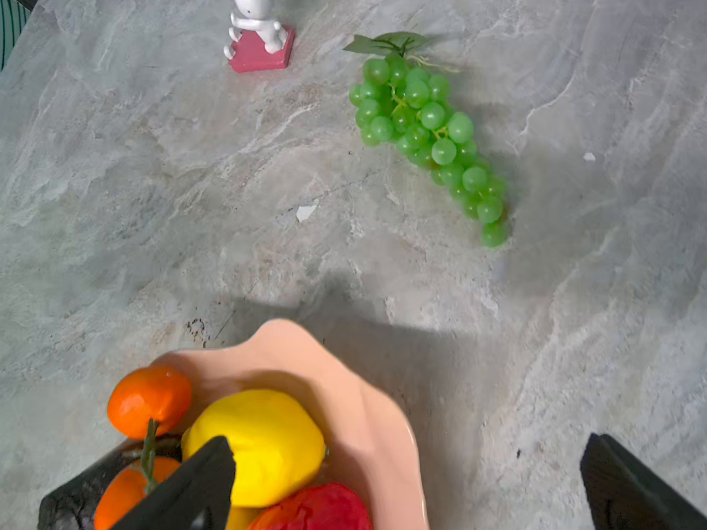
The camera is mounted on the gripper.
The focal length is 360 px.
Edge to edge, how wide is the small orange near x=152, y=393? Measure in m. 0.043 m
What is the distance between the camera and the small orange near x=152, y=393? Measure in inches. 8.9 in
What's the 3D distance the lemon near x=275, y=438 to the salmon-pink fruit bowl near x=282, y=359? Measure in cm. 5.0 cm
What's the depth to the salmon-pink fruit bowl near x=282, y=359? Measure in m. 0.254 m
